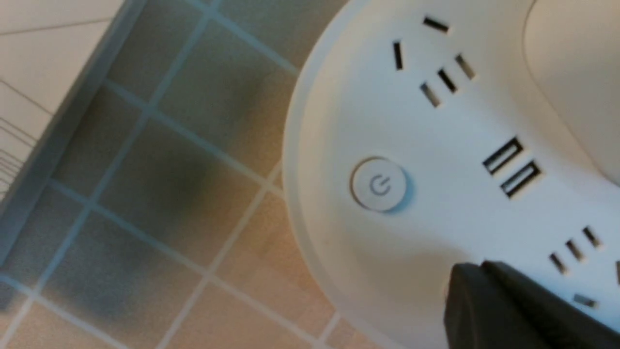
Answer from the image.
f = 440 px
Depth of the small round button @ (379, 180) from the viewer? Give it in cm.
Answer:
12 cm
